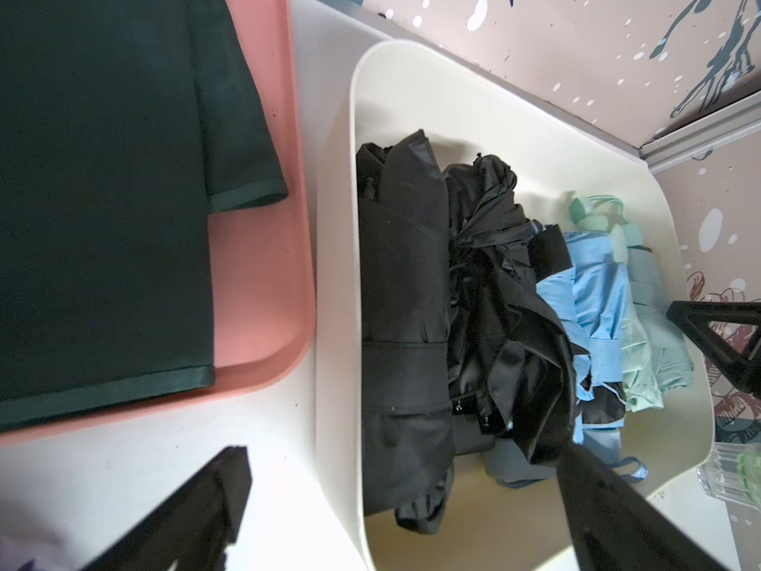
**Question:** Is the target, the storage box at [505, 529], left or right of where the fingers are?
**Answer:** My answer: right.

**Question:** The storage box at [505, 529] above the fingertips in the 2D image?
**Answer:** No.

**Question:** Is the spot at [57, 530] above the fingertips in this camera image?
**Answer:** No.

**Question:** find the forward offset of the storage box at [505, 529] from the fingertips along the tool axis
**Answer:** Roughly 38mm.

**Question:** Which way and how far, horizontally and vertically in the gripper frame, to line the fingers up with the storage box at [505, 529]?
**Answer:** The gripper should go 55mm to the right and 110mm down.

